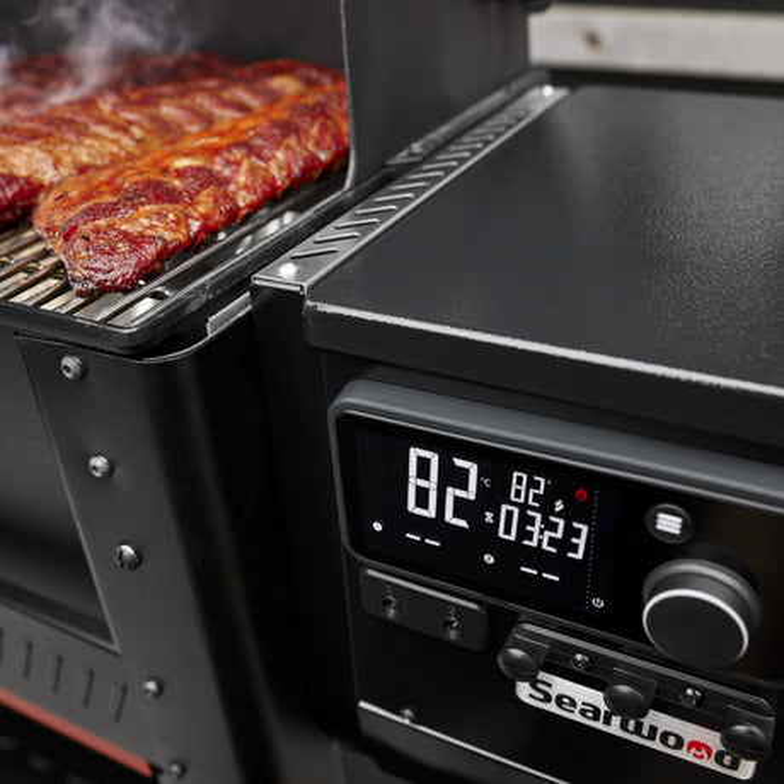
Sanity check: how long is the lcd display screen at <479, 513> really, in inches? 4.8 in
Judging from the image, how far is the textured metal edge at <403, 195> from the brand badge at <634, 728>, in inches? 11.2 in
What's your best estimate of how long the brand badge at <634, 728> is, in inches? 4.5 in
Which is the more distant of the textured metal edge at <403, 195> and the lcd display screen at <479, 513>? The textured metal edge
